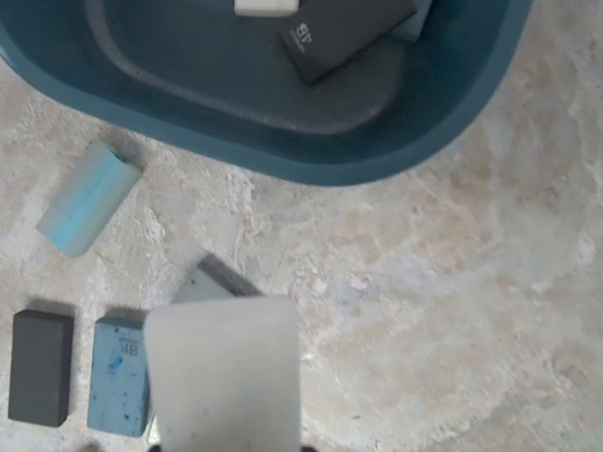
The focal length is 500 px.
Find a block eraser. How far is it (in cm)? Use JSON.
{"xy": [41, 365], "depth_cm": 21.7}
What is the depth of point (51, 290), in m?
0.225
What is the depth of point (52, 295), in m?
0.225
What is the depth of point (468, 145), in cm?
19.6
